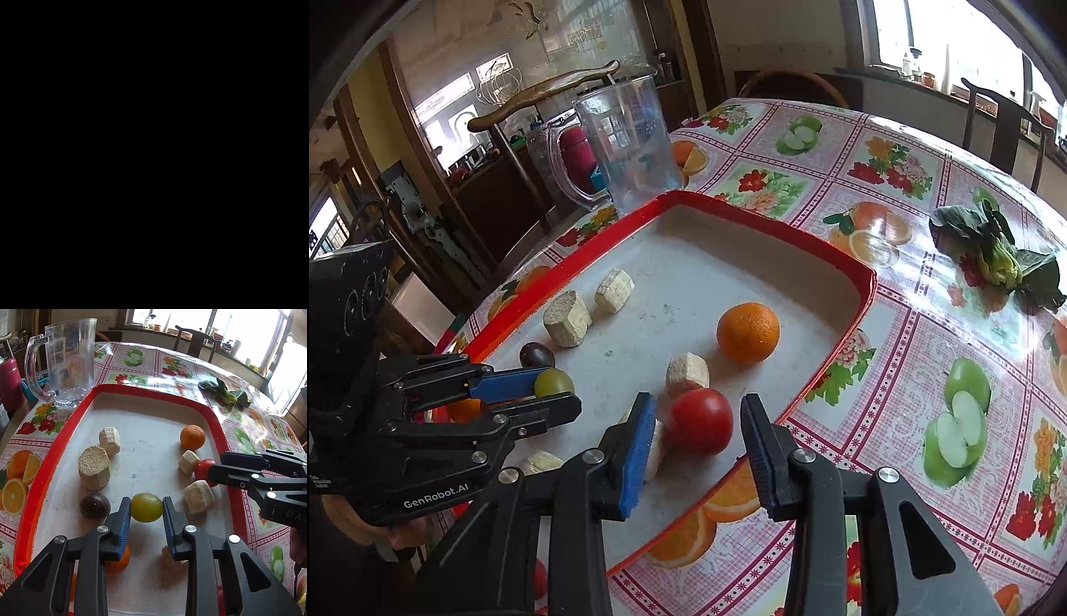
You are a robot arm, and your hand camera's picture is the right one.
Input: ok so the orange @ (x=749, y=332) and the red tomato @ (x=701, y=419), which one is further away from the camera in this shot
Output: The orange
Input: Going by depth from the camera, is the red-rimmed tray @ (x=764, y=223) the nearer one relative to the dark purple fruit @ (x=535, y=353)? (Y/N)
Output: N
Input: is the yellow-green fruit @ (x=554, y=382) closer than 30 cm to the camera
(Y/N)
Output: Y
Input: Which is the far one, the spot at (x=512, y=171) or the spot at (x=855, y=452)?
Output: The spot at (x=512, y=171)
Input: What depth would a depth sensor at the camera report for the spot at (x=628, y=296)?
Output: 21.3 cm
